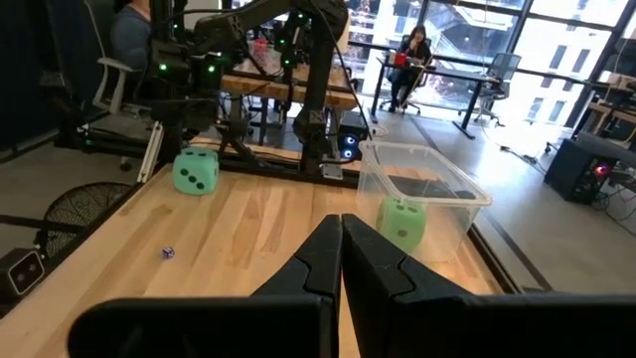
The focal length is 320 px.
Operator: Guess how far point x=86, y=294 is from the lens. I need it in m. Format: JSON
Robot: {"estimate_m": 0.44}
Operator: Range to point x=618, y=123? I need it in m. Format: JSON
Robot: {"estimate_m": 2.99}
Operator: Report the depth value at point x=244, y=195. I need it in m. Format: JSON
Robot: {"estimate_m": 0.73}
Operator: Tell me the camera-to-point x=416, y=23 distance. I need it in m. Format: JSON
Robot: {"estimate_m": 4.41}
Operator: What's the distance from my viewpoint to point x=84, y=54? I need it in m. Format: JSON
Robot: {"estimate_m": 2.75}
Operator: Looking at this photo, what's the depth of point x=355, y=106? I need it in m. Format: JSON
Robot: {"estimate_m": 1.76}
